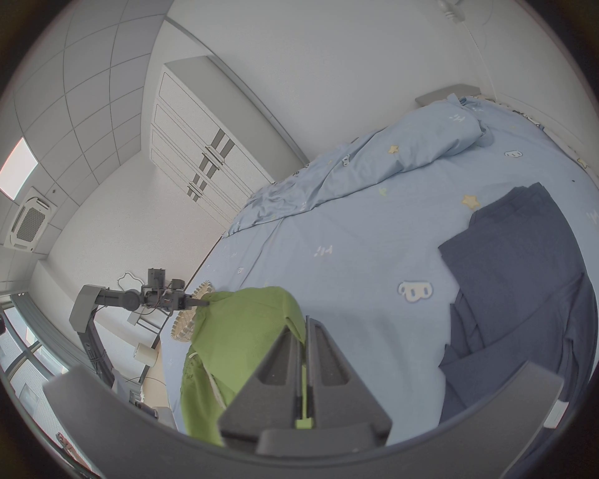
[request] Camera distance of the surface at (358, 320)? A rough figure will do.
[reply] Roughly 0.23 m.
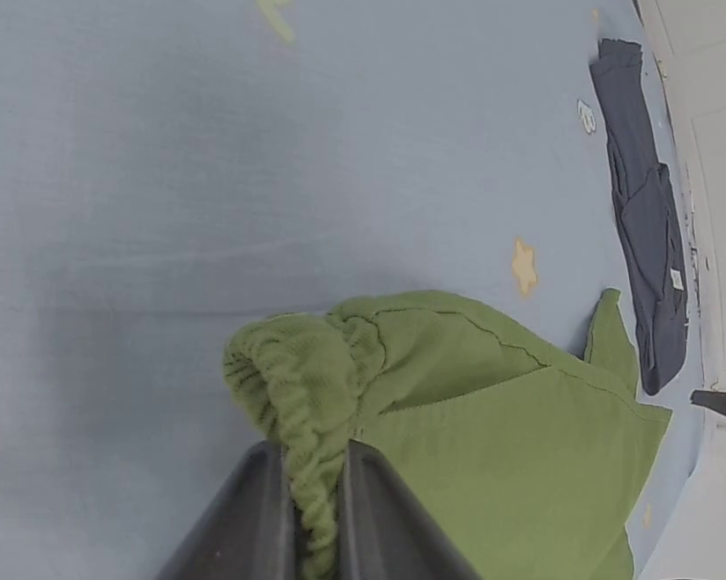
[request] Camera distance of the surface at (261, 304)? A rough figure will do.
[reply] Roughly 0.16 m.
